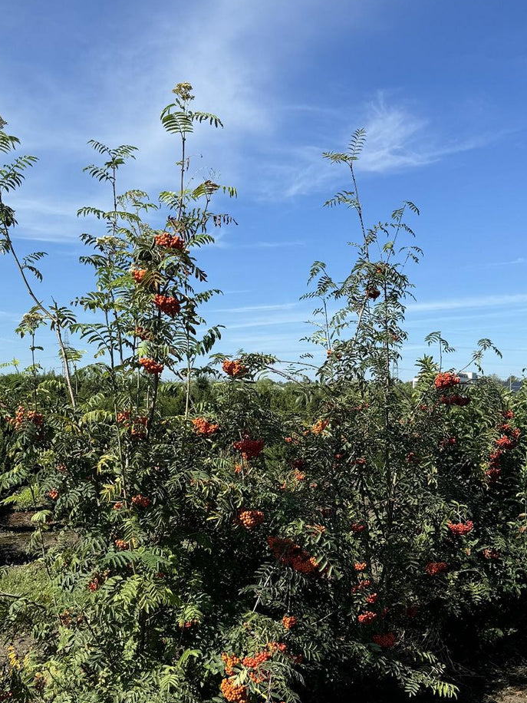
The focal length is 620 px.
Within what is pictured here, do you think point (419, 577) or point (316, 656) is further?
point (419, 577)

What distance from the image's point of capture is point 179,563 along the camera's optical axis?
264 cm

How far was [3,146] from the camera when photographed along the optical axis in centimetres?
296

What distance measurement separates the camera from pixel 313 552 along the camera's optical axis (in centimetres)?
292

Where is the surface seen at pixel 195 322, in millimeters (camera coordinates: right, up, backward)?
(-305, 123, -2859)

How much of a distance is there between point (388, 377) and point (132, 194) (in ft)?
5.48

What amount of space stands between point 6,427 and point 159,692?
1.43 metres

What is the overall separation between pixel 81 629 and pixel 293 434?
143 centimetres

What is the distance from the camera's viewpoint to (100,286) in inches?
110

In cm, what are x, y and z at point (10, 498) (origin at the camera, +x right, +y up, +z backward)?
(-125, -73, -303)

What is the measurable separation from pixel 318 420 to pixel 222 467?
831mm

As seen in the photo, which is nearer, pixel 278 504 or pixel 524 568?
pixel 278 504

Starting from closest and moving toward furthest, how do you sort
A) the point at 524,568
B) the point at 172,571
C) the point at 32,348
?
the point at 172,571 < the point at 32,348 < the point at 524,568

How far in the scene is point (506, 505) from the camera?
405 cm

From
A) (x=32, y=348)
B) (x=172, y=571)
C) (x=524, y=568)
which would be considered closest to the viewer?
(x=172, y=571)

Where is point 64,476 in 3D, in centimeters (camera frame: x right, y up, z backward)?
(-88, -56, -273)

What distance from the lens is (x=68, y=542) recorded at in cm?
315

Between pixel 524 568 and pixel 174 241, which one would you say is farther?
pixel 524 568

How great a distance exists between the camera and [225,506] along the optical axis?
2.70 meters

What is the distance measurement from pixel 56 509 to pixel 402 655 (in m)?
2.17

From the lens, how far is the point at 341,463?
3393 millimetres

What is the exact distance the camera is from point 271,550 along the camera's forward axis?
301 centimetres

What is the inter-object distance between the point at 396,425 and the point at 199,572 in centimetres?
143
